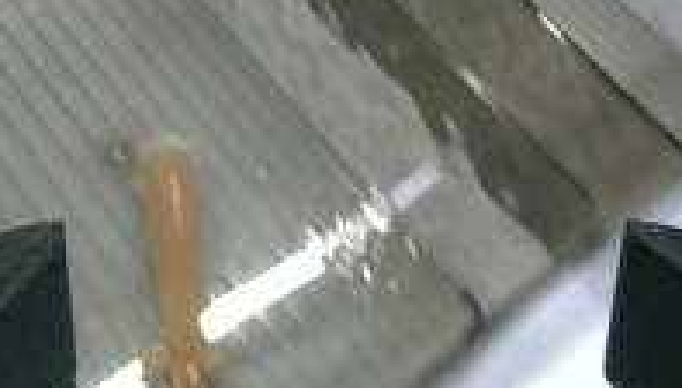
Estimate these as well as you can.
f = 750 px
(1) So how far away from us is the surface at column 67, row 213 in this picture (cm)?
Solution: 25.0 centimeters
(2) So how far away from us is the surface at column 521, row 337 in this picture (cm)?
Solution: 27.8 centimeters
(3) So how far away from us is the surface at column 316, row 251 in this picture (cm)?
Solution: 27.0 centimeters
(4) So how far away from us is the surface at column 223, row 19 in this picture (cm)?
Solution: 31.4 centimeters
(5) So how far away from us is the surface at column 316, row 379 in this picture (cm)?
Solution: 24.4 centimeters
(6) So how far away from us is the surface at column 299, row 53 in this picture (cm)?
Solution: 30.4 centimeters
